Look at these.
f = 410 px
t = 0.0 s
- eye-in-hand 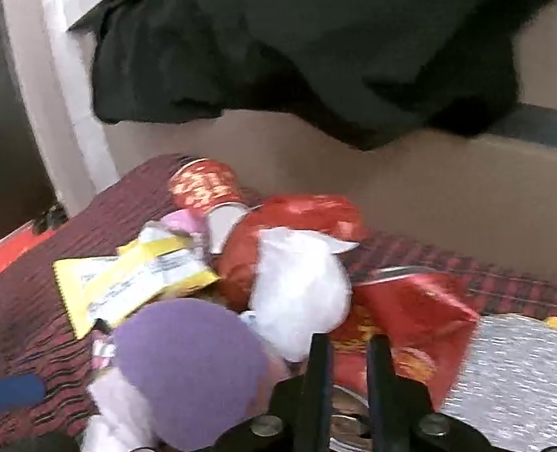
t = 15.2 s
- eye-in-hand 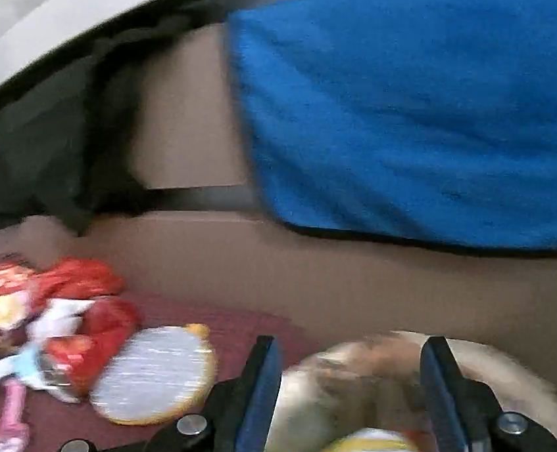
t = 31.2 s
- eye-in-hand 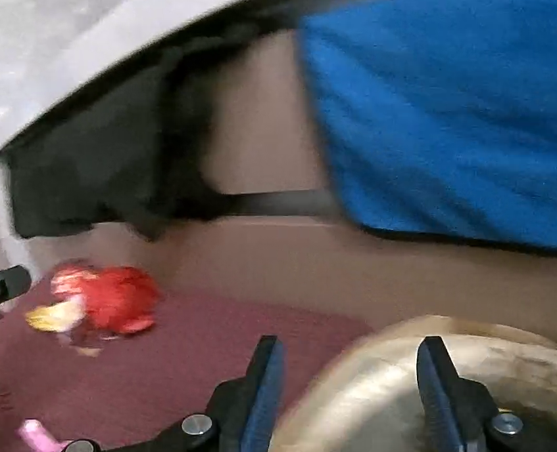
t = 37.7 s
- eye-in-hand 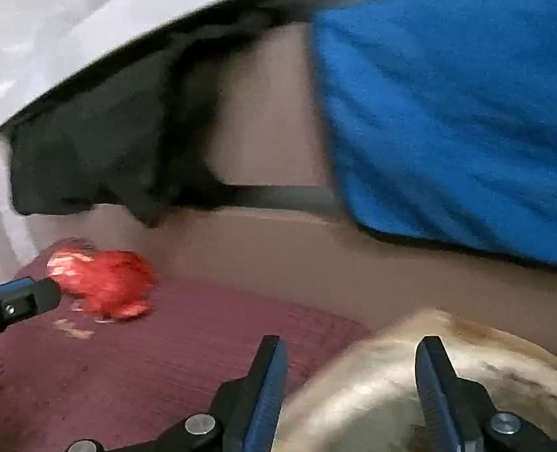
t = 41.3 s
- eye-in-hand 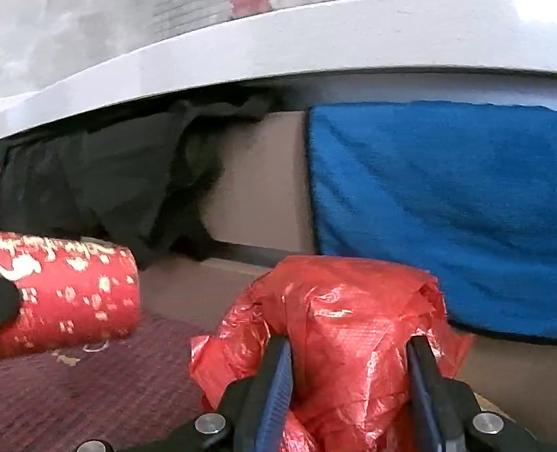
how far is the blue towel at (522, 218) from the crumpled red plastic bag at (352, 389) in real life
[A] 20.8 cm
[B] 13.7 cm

[A]

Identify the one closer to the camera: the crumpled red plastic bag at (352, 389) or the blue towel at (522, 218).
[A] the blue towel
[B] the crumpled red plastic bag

[B]

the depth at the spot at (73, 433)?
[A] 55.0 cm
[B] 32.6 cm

[B]

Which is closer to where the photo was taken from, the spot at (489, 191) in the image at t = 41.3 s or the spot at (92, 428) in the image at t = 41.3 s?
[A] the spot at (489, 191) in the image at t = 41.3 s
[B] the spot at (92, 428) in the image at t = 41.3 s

[A]

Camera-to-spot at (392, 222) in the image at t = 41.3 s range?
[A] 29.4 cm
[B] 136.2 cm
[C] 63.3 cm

[A]

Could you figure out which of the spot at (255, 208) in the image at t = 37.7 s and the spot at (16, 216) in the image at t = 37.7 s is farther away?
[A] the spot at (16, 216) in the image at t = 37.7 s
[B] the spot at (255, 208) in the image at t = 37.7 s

[A]

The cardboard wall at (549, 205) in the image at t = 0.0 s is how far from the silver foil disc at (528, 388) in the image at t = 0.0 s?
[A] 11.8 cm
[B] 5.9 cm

[A]

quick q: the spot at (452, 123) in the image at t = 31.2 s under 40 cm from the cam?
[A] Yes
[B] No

[A]

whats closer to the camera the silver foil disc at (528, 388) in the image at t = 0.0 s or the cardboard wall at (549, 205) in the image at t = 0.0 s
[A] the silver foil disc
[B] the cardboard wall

[A]

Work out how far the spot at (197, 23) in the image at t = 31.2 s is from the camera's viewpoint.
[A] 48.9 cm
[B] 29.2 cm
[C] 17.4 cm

[B]

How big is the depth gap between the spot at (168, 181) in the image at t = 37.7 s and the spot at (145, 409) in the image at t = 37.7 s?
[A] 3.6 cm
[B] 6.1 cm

[B]

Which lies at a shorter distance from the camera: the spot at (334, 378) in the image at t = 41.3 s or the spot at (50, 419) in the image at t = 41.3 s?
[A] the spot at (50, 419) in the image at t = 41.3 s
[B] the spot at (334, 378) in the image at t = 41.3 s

[B]

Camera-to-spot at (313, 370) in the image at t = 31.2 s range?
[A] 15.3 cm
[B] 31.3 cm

[B]

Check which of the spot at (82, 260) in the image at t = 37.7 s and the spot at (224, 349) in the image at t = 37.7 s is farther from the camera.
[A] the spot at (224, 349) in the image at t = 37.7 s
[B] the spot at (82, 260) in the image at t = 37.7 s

[B]

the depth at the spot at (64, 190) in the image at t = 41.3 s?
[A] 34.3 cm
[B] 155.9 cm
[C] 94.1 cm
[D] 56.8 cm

[D]

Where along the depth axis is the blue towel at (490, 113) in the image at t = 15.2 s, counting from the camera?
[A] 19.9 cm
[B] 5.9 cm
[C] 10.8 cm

[A]

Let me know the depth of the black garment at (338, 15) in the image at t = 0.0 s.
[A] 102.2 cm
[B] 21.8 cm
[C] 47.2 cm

[B]

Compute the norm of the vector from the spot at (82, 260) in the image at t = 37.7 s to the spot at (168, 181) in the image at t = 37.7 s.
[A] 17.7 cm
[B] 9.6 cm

[A]

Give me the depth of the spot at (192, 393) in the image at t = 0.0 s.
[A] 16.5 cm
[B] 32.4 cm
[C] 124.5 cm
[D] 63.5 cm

[A]

